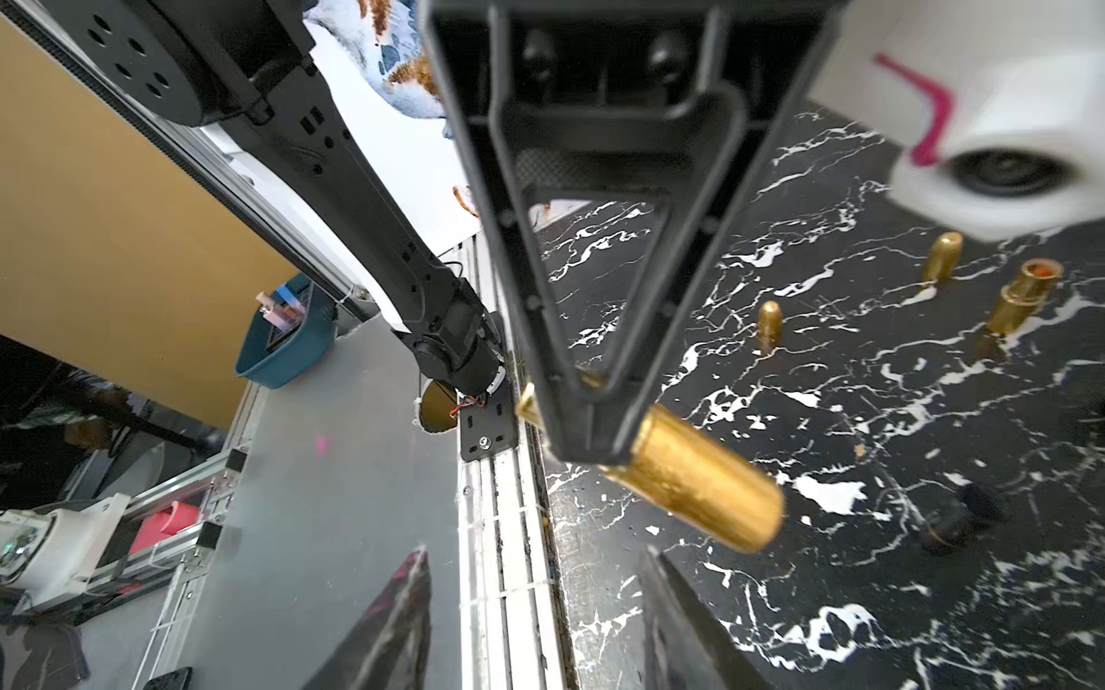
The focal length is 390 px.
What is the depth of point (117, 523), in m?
0.653
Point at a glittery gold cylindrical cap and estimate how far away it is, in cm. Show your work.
Pixel: (700, 479)
Opposite edges: (635, 442), (777, 531)
Size in pixels = √((777 - 635)² + (531 - 442)²) = 168 px
True size ≈ 3.4 cm
Distance = focal length · true size / size in pixels = 390 · 3.4 / 168 = 7.9 cm
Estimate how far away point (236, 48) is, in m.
0.206
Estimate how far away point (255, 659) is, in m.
0.433
